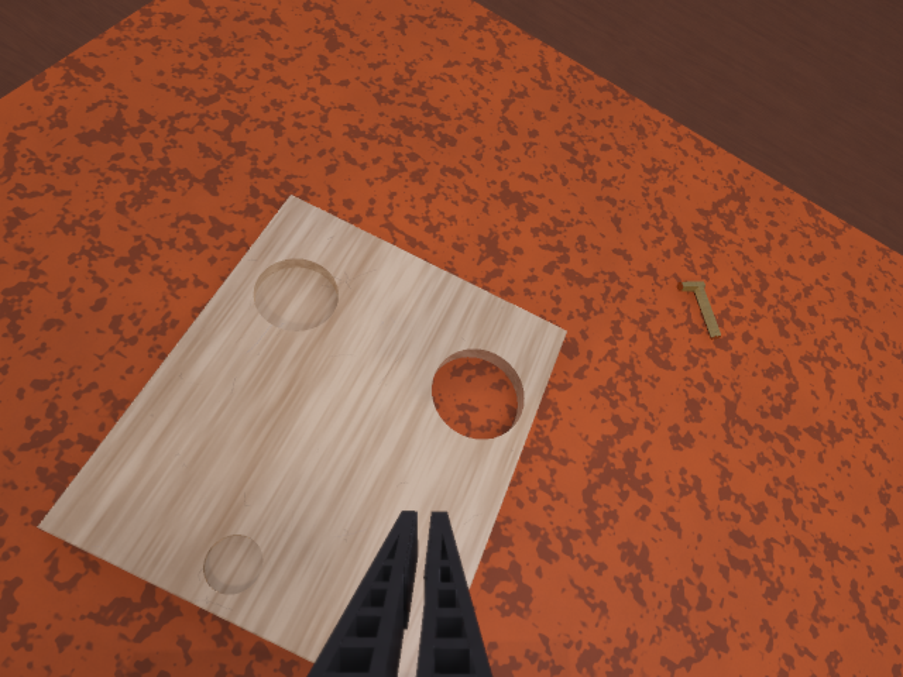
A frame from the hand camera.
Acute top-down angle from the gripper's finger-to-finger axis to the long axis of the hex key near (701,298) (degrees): 80
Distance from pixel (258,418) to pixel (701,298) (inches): 9
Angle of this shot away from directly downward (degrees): 28
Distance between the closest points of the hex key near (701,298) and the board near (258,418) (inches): 3
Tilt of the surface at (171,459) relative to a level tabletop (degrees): 0
